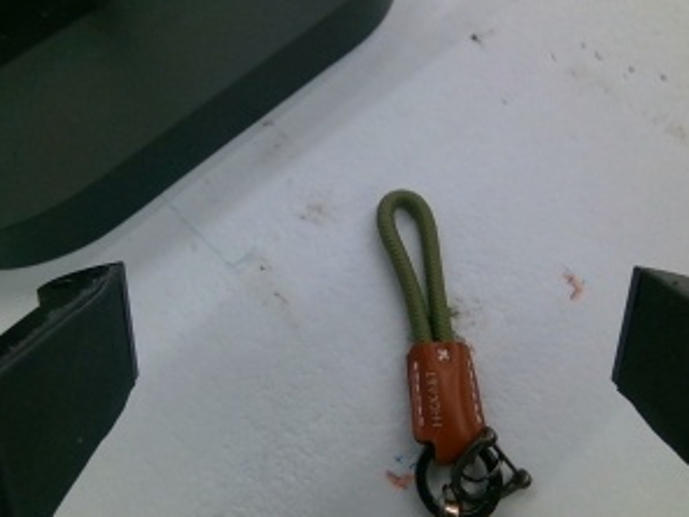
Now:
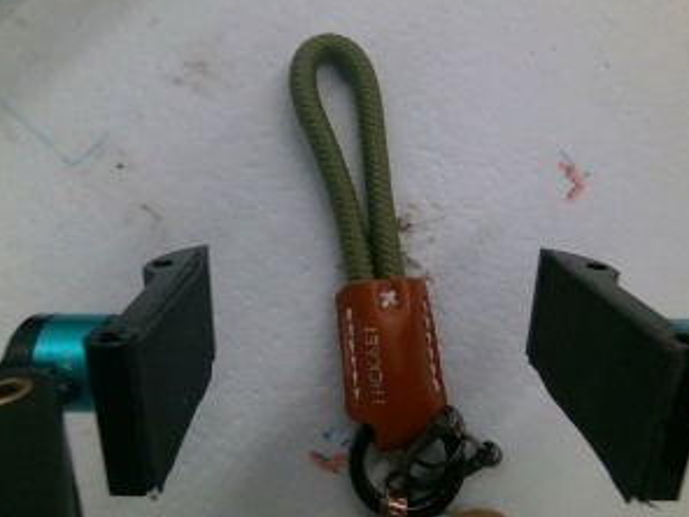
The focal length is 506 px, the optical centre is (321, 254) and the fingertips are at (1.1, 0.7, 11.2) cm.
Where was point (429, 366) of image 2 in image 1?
[473, 404]
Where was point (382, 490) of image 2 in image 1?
[440, 498]
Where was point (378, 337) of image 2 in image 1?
[436, 379]
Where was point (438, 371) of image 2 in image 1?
[480, 409]
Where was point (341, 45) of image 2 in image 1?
[409, 196]
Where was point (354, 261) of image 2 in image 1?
[419, 331]
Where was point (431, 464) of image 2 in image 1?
[476, 479]
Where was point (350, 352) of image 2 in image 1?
[416, 393]
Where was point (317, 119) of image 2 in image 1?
[395, 240]
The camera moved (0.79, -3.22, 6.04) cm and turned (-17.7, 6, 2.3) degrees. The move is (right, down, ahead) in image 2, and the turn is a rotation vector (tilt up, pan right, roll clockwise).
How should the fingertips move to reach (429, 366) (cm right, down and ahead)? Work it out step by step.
Same point in image 1: (473, 404)
Lens distortion: small
Without the rotation = (473, 404) rotated by (17.7, -6, -2.3) degrees = (414, 237)
Parallax in y = 237 − 366 = -129 px
Pixels from centre = 237 − 254 = -17 px
Depth = (focal length × move down − pixels from centre × move ahead) / parallax = (506 × (-3.22) − (-17) × 6.04) / (-129) = (-1629.32 − (-102.68)) / (-129) = -1526.64 / (-129) = 11.8 cm
Right of the camera = (x − centre x) × depth / focal length = (429 − 321) × 11.8 / 506 = 2.5 cm
Down from the camera = (y − centre y) × depth / focal length = (366 − 254) × 11.8 / 506 = 2.6 cm
From the fingertips = (right, down, depth) − fingertips = (2.5, 2.6, 11.8) − (1.1, 0.7, 11.2) = (1.4, 1.9, 0.6) cm
Would closing now pinch that exact spot? no
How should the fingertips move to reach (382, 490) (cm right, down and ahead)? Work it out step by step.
Same point in image 1: (440, 498)
Lens distortion: small
Without the rotation = (440, 498) rotated by (17.7, -6, -2.3) degrees = (383, 320)
Parallax in y = 320 − 490 = -170 px
Pixels from centre = 320 − 254 = 66 px
Depth = (focal length × move down − pixels from centre × move ahead) / parallax = (506 × (-3.22) − 66 × 6.04) / (-170) = (-1629.32 − 398.64) / (-170) = -2027.96 / (-170) = 11.9 cm
Right of the camera = (x − centre x) × depth / focal length = (382 − 321) × 11.9 / 506 = 1.4 cm
Down from the camera = (y − centre y) × depth / focal length = (490 − 254) × 11.9 / 506 = 5.6 cm
From the fingertips = (right, down, depth) − fingertips = (1.4, 5.6, 11.9) − (1.1, 0.7, 11.2) = (0.3, 4.9, 0.7) cm
Would closing now pinch that exact spot? no
